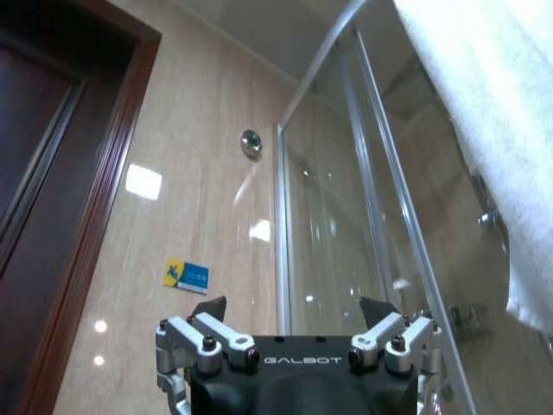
[request] Checking: how far is the spot at <61, 249> from my camera right now (m)?
[reply] 0.716
[request] Checking: how far is the spot at <91, 126> from my camera right now (m)?
[reply] 0.889
[request] Checking: how far is the spot at <53, 36> from my camera right now (m)?
[reply] 0.940
